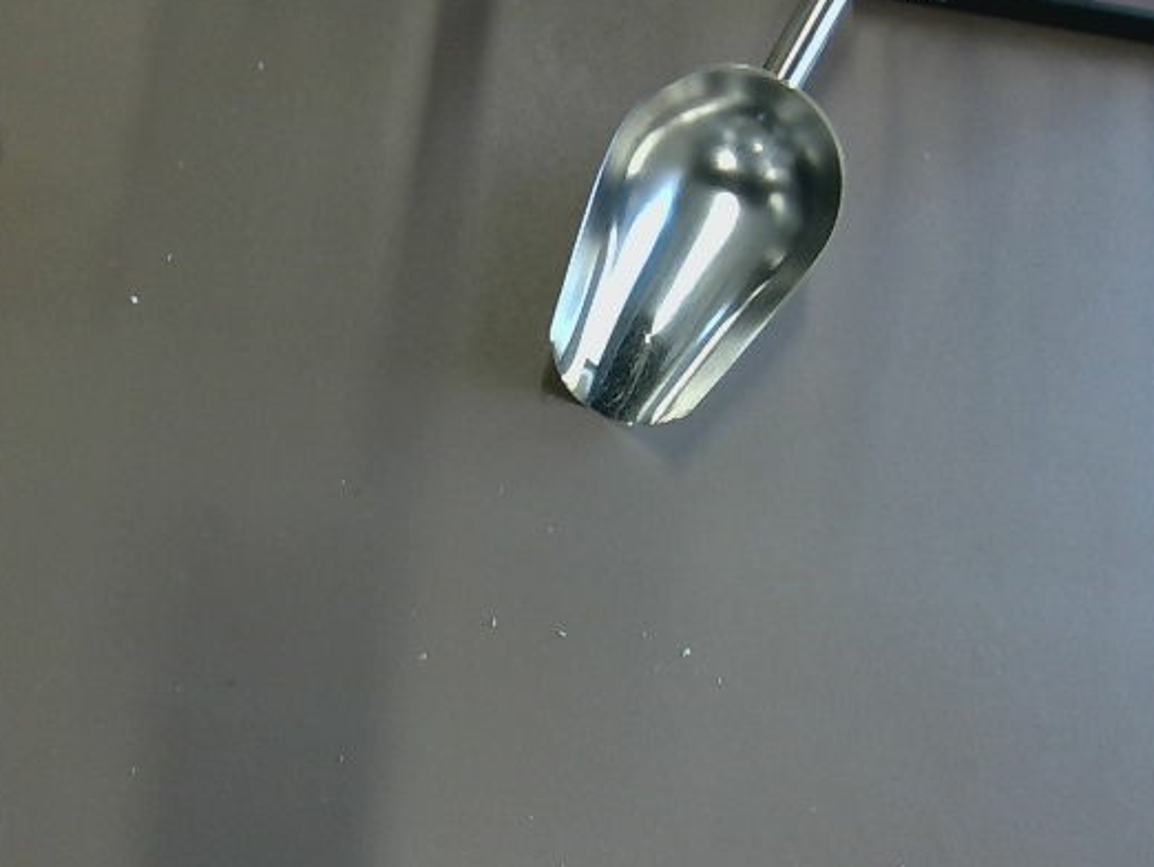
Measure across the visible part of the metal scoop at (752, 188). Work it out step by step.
Physical size ≈ 9.5 cm
Edge pixels: (617, 132), (834, 222)
Size in pixels = √((834 - 617)² + (222 - 132)²) = 235 px
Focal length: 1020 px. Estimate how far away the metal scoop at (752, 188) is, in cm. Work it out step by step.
Distance from the camera = focal length × physical size / size in pixels = 1020 × 9.5 / 235 = 41.2 cm
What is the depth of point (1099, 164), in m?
0.46
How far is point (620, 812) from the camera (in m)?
0.41
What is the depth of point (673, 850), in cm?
41.1
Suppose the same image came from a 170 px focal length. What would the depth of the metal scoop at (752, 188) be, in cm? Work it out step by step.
Distance from the camera = focal length × physical size / size in pixels = 170 × 9.5 / 235 = 6.9 cm
